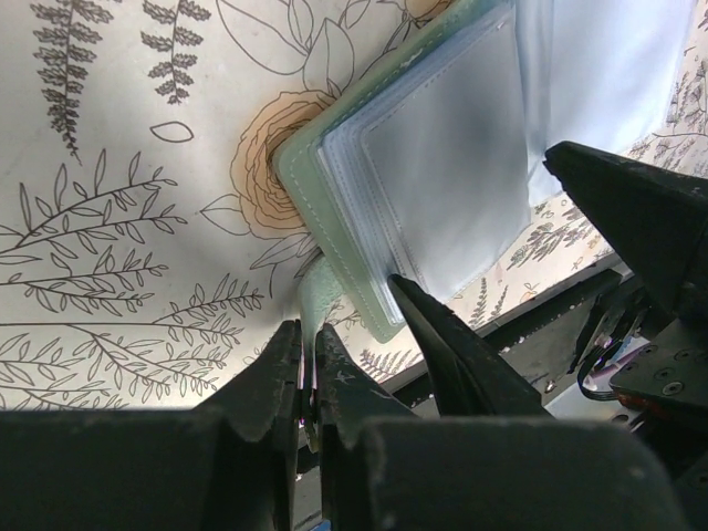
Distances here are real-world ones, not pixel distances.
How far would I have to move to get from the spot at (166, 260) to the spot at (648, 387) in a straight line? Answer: 0.157m
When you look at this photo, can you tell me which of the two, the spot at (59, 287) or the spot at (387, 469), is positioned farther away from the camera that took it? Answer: The spot at (59, 287)
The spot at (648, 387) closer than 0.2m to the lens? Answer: Yes
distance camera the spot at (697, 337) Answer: 0.170m
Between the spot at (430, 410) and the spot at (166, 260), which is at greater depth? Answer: The spot at (430, 410)
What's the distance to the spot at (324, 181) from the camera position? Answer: 0.125m
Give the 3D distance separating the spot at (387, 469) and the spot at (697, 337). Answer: 0.179m
